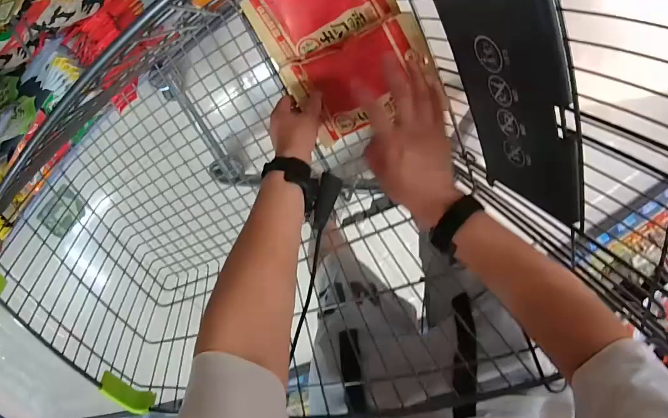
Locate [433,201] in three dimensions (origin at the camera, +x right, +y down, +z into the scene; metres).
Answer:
(0.102, -0.007, 0.388)

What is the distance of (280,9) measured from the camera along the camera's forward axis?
0.490 meters

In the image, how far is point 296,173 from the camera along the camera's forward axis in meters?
0.457

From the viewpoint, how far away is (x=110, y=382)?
19.87 inches

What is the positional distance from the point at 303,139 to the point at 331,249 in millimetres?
243

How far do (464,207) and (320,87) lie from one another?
0.268 metres

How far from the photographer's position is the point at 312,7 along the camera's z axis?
0.491 metres

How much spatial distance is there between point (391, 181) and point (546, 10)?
23.7cm

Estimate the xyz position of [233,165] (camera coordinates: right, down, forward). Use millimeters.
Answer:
(-172, -73, 645)

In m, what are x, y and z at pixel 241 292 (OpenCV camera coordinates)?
(-0.085, 0.077, 0.342)

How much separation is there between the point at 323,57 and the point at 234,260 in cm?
30.3

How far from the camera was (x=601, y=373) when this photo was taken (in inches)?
9.44

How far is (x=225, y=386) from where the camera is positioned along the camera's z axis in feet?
0.875

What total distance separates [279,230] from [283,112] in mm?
197

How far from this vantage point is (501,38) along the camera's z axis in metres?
0.307

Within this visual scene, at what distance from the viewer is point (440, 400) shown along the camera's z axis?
1.503 feet

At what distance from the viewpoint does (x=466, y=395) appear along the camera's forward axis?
1.468 feet
